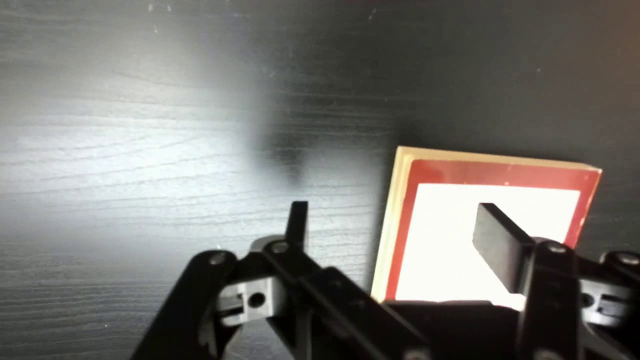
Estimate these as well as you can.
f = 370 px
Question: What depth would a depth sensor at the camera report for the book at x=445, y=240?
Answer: 206 mm

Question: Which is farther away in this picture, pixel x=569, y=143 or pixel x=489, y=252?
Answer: pixel x=569, y=143

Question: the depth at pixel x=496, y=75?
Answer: 181 mm

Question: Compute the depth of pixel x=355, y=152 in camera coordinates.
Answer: 187 mm

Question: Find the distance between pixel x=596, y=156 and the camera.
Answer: 200 mm

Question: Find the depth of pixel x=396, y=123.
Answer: 184 mm

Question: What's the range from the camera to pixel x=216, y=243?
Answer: 196 mm

